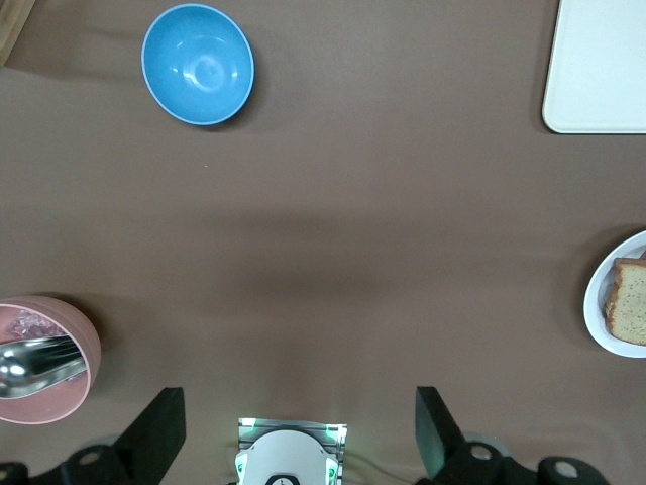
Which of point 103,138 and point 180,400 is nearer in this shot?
point 180,400

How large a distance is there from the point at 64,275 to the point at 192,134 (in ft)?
1.00

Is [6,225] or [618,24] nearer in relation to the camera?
[618,24]

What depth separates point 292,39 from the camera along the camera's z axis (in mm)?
507

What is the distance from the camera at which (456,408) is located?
68.8 cm

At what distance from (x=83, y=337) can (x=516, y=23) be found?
2.381 ft

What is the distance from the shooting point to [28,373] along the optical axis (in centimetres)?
56.7

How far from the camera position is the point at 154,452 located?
0.409 feet

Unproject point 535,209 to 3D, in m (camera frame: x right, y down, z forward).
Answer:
(0.313, -0.056, 0.581)

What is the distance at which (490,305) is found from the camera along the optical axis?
62.8 centimetres

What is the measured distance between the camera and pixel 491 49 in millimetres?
514

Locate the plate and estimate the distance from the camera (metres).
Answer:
[598,303], 0.614 metres

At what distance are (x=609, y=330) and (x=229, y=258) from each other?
0.61m

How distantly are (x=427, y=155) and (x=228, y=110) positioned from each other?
278 millimetres

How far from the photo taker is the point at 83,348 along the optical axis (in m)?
0.54

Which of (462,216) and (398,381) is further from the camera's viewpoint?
(398,381)

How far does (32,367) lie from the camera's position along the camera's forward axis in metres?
0.57

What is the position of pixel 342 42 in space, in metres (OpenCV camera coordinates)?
(0.021, -0.267, 0.509)
